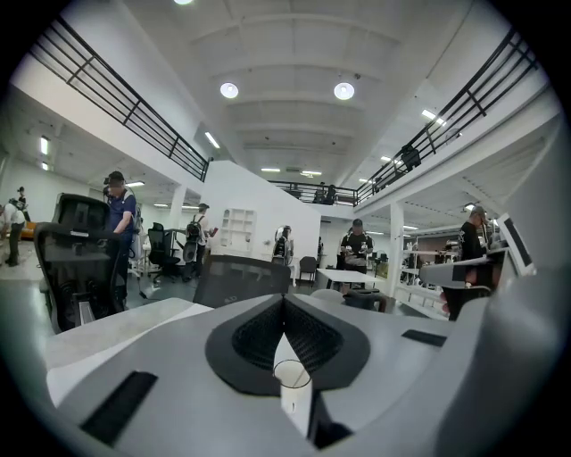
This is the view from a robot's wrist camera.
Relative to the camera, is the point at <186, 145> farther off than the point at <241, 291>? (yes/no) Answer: yes
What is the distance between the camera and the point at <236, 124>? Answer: 4.59 m
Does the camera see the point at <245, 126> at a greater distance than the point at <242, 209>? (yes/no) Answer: yes
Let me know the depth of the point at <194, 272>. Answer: 2.94 m
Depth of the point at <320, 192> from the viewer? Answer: 5.23 m
